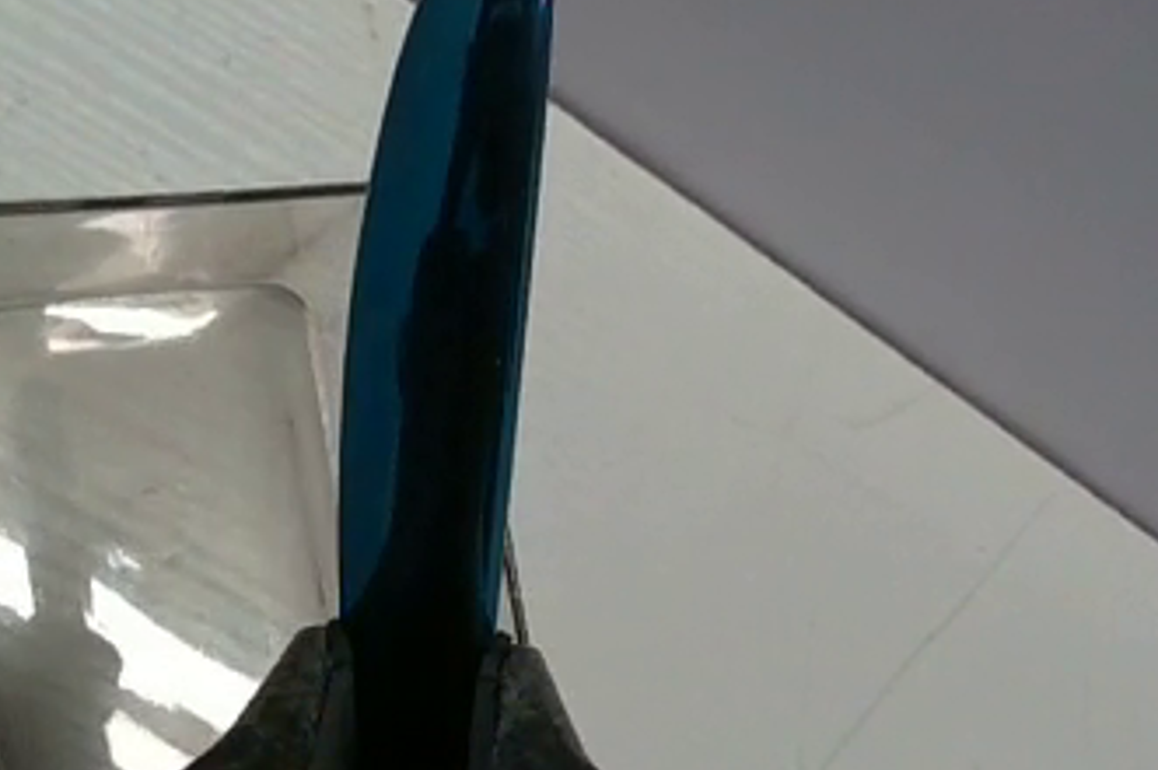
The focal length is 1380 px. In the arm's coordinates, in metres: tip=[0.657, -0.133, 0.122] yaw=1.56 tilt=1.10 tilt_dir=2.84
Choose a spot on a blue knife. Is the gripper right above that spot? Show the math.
Blue knife: pixel (446, 295)
Where the gripper would land: (162, 683)
Gap right in the picture ≈ -0.012 m, after correcting for the viewing angle (in raw pixels, the point is right of the landing spot)
Gap up in the picture ≈ 0.034 m
Picture right, in the arm's axes = (cos(yaw), sin(yaw)) = (cos(1.56), sin(1.56)) = (0.011, 1.000)
Picture up, in the arm's axes = (-sin(yaw), cos(yaw)) = (-1.000, 0.011)
Move = gap right · picture right + gap up · picture up = -0.012 · (0.011, 1.000) + 0.034 · (-1.000, 0.011) = (-0.034, -0.012) m
Goal = tip + move = (0.657, -0.133) + (-0.034, -0.012) = (0.623, -0.145) m
Distance to move = √((-0.034)² + (-0.012)²) = 0.036 m
Lined up (within 0.02 m)? 0.036 ≥ 0.02, so no
